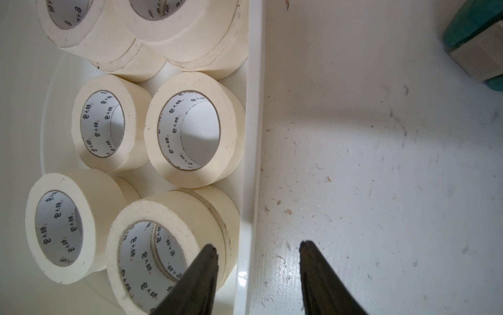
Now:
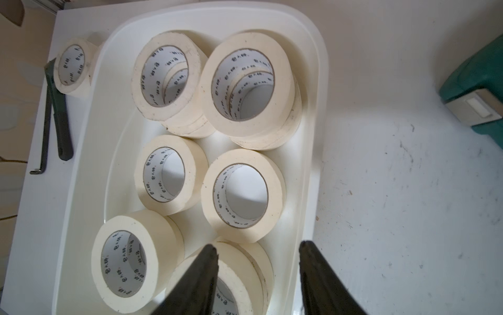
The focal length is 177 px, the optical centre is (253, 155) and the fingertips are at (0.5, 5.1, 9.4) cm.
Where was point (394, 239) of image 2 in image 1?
[382, 233]
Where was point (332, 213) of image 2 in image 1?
[307, 205]
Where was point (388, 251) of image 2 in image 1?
[375, 247]
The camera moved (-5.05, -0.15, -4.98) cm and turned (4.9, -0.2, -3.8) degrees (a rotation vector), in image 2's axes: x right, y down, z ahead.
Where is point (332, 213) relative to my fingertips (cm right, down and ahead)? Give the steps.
Match in image 1: (307, 205)
Lens distortion: small
Without the rotation = (307, 205) rotated by (-4.9, 0.2, 3.8) degrees = (305, 225)
Parallax in x = 305 - 332 = -27 px
Pixels from centre = 305 - 253 = 52 px
Depth = (focal length · move right - pixels from centre · move ahead) / parallax = (177 · (-5.05) - 52 · (-4.98)) / (-27) = (-893.85 - (-258.96)) / (-27) = -634.89 / (-27) = 23.5 cm
Right of the camera ≈ 10.6 cm
Down from the camera ≈ 7.2 cm
Offset = (right, down, depth) - fingertips = (10.6, 7.2, 23.5) - (0.5, 5.1, 9.4) = (10.1, 2.1, 14.1) cm
Between the fingers? no
